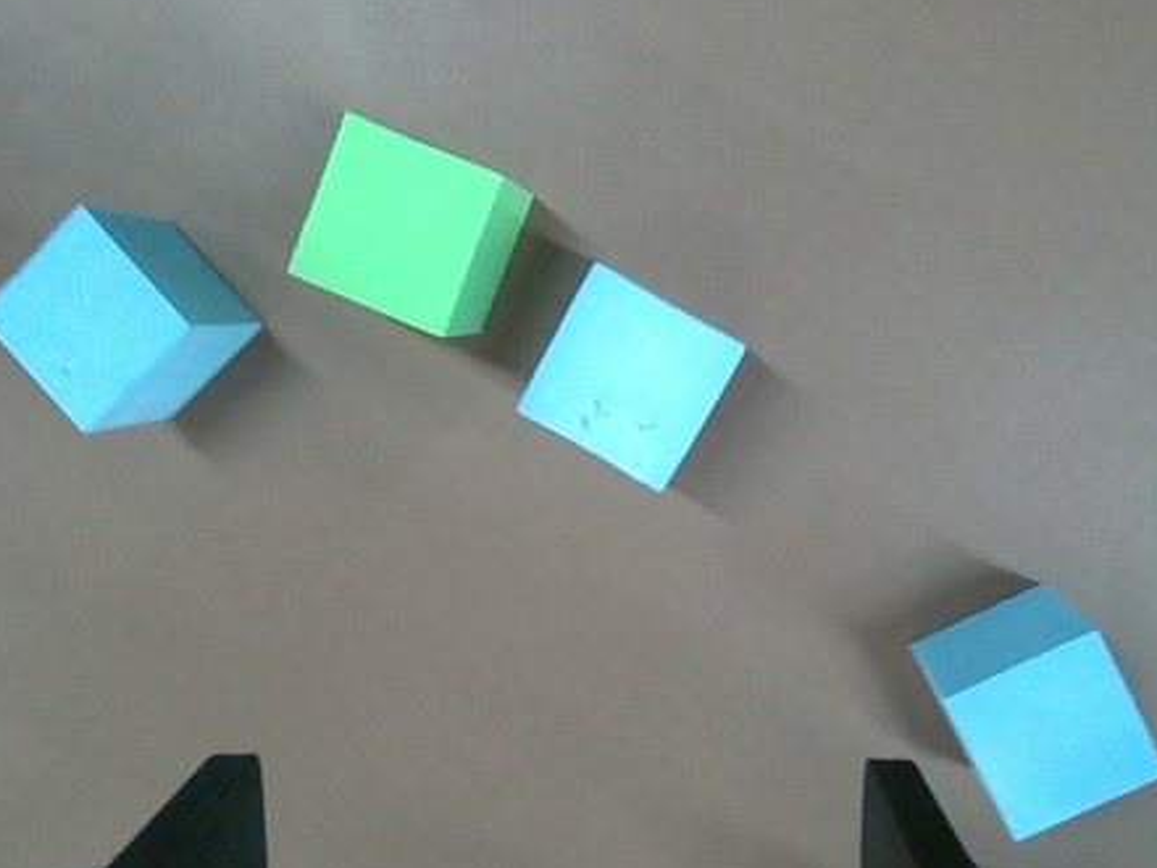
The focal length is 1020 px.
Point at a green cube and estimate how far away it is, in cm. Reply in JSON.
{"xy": [411, 235], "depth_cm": 35.5}
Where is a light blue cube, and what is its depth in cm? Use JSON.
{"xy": [119, 316], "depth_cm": 36.9}
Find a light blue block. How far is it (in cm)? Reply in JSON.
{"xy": [632, 374], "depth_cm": 35.7}
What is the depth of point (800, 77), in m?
0.397
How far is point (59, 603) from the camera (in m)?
0.451
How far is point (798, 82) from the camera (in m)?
0.397
